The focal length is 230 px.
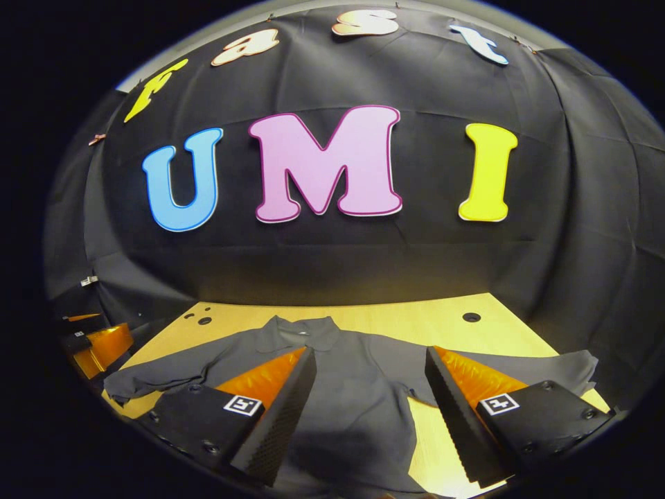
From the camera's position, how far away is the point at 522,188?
1.461 feet

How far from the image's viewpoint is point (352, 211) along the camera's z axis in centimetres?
51.8

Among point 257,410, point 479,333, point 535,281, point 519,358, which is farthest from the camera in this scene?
point 535,281

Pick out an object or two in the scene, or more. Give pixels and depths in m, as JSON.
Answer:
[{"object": "table", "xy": [420, 319], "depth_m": 0.557}, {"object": "shirt", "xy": [358, 409], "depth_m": 0.283}]

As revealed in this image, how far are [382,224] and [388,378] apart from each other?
397 mm

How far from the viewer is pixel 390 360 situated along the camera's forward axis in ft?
1.33

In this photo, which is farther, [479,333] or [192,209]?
[192,209]

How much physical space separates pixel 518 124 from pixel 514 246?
17.39 inches

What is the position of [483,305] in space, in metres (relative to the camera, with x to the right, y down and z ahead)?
(0.464, 0.202, 0.557)

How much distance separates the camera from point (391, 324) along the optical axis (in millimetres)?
561

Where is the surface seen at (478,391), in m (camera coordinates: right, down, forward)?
(0.064, 0.076, 0.066)

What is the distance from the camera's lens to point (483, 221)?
50.3cm

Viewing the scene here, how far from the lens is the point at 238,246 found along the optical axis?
23.57 inches

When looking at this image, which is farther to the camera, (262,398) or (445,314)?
(445,314)

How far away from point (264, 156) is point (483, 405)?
1.898 feet

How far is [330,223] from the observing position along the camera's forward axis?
1.787 ft

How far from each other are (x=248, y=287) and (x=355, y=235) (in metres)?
0.39

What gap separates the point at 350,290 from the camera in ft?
2.08
